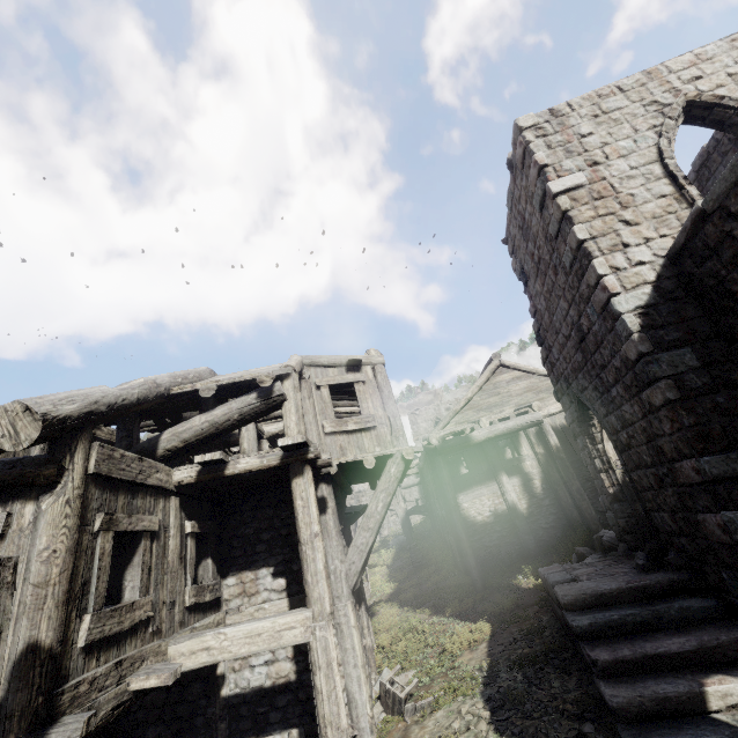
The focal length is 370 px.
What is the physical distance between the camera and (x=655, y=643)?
19.0 feet

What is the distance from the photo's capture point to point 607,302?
6.84 meters

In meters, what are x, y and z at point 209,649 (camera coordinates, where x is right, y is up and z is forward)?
(-2.46, -4.33, 5.70)

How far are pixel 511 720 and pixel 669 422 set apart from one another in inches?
222

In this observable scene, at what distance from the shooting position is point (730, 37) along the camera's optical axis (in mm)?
7816

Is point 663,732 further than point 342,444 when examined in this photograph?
No

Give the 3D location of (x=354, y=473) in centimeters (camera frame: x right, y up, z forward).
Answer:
(-45, -321, 1129)

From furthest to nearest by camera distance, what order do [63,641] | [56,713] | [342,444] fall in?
[342,444] → [63,641] → [56,713]

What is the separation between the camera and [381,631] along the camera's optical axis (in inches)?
526

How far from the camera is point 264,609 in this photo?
780cm

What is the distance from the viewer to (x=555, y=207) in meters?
7.68

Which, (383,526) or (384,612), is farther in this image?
(383,526)

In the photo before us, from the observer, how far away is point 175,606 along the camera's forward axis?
622cm

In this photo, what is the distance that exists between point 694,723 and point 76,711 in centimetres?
749

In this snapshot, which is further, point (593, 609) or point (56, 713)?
point (593, 609)

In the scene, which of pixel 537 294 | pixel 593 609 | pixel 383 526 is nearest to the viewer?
pixel 593 609

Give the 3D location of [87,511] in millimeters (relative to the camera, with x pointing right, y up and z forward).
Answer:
(-3593, -1826, 4715)

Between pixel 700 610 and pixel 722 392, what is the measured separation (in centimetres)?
362

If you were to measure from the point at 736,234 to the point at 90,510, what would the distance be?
9.46 m

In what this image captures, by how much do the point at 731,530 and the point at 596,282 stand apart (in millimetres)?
4374

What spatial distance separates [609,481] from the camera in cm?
984

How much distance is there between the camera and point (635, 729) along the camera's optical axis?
5.00 metres

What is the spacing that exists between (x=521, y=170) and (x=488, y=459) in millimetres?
11824
